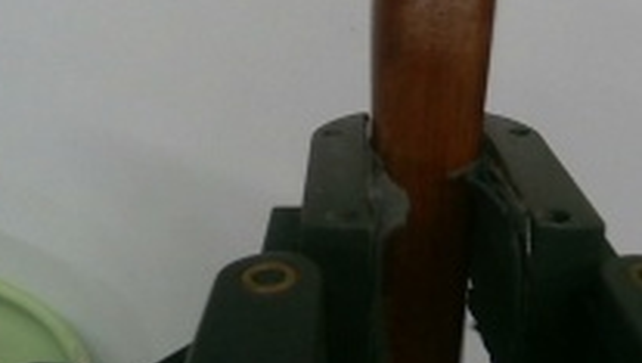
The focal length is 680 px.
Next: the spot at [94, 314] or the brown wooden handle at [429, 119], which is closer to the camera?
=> The brown wooden handle at [429, 119]
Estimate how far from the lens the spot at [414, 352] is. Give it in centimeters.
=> About 9.7cm
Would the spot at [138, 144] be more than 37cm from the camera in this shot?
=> No
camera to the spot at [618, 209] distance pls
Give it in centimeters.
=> About 19.1cm
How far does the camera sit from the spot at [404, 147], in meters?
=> About 0.088m
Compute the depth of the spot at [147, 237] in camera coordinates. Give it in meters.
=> About 0.184m
